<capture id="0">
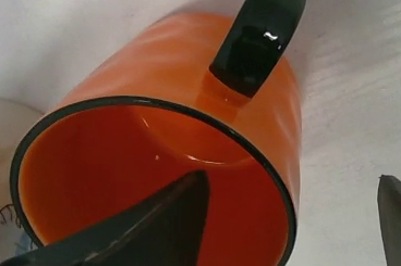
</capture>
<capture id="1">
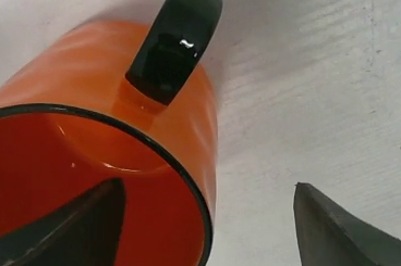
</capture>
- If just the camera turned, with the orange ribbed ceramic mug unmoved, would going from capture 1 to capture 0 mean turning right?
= no
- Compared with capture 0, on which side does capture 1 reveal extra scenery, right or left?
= right
